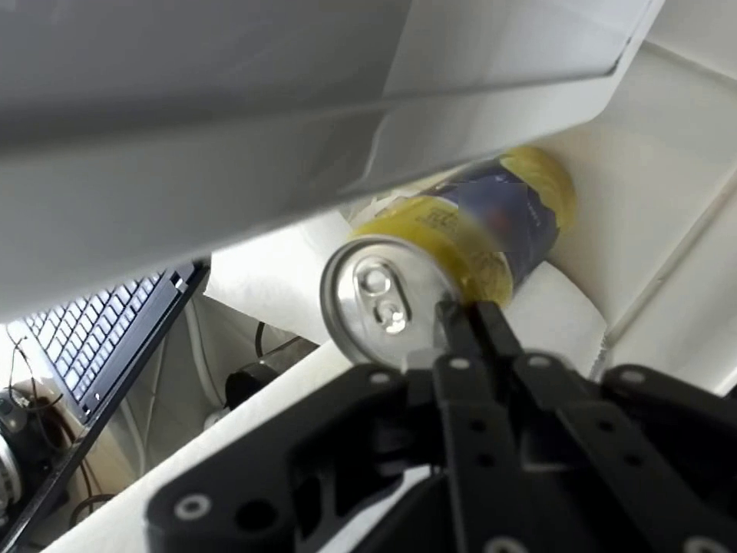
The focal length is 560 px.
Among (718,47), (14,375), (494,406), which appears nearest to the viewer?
(494,406)

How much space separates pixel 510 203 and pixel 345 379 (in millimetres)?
121

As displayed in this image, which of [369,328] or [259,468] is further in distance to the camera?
[369,328]

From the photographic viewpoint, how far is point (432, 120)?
116mm

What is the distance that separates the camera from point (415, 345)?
0.587 feet

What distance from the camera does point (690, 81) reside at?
0.239m

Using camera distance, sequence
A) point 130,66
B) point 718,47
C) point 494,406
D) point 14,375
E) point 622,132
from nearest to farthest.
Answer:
point 130,66, point 494,406, point 718,47, point 622,132, point 14,375

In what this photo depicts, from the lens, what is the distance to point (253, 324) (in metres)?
0.449

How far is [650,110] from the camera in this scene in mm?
250

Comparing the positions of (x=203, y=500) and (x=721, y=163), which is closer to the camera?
(x=203, y=500)

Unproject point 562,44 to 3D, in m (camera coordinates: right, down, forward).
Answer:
(0.055, -0.066, 0.160)

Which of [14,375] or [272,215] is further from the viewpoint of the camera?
[14,375]

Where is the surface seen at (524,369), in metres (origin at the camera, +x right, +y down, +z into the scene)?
(0.034, 0.020, 0.125)

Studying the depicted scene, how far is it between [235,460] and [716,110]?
0.242 m

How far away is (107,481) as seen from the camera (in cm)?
70.1

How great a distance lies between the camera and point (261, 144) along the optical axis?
7.7 centimetres

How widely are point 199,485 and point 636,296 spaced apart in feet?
0.807

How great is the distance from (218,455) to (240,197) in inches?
1.77

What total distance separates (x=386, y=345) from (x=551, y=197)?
0.114m

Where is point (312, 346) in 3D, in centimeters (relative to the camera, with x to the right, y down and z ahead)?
(-3.8, 4.6, 37.3)

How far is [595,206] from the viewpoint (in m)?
0.275

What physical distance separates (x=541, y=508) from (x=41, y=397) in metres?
0.790

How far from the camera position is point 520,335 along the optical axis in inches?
9.44
